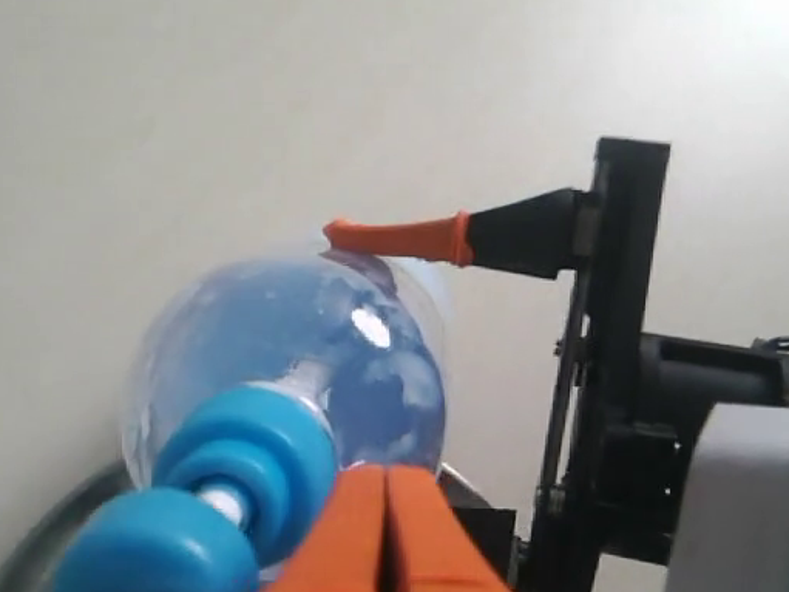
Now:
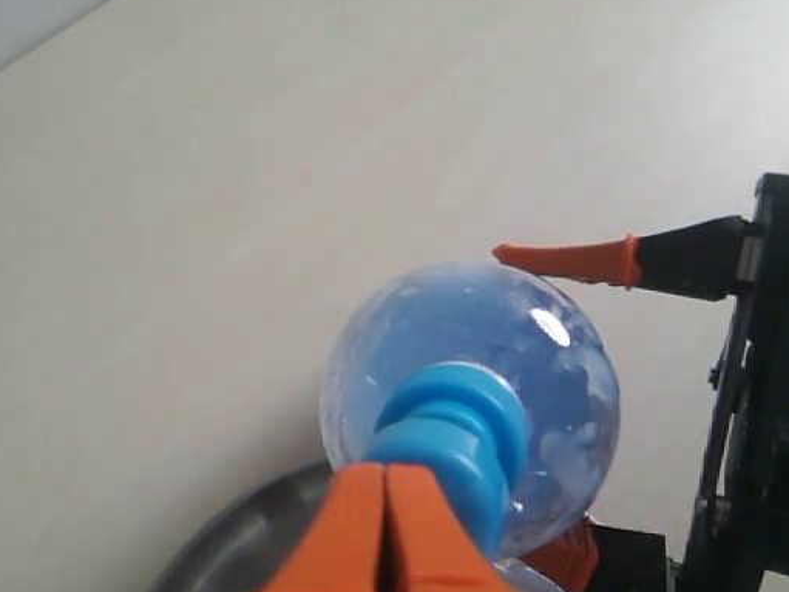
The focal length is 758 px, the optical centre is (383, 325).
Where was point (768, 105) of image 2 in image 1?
[605, 79]
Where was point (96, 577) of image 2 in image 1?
out of view
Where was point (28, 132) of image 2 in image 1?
out of view
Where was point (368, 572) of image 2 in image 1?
on the gripper
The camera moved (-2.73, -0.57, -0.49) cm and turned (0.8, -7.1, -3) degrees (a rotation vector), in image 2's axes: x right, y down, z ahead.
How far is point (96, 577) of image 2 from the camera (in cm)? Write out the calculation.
In image 1: out of view, so can't triangulate
Depth ≈ 33.8 cm
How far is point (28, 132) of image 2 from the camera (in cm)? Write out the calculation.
In image 1: out of view, so can't triangulate
Depth ≈ 40.1 cm
